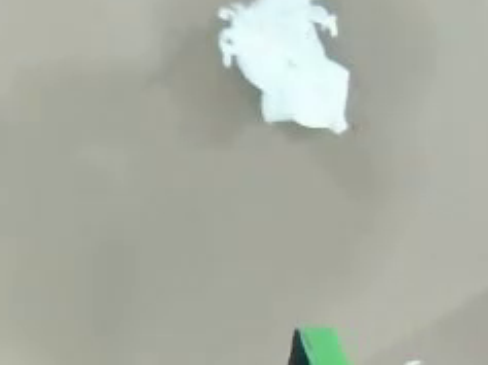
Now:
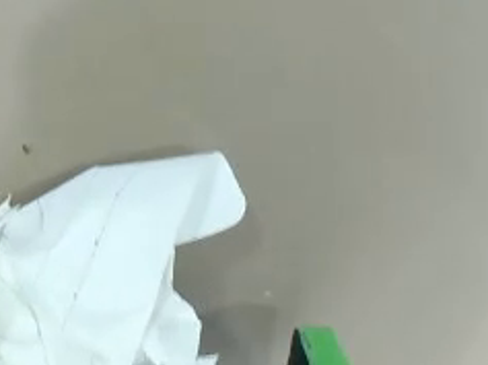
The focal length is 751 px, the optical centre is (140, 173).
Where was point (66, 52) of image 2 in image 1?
out of view
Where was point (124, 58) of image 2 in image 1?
out of view
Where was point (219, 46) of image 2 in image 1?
out of view
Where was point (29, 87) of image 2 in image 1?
out of view
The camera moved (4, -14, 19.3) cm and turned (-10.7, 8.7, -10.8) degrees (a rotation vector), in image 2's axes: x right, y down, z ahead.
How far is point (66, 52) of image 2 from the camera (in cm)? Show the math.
Same point in image 1: out of view, so can't triangulate
Estimated depth ≈ 12.7 cm
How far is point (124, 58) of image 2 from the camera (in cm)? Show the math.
Same point in image 1: out of view, so can't triangulate
Estimated depth ≈ 12.8 cm
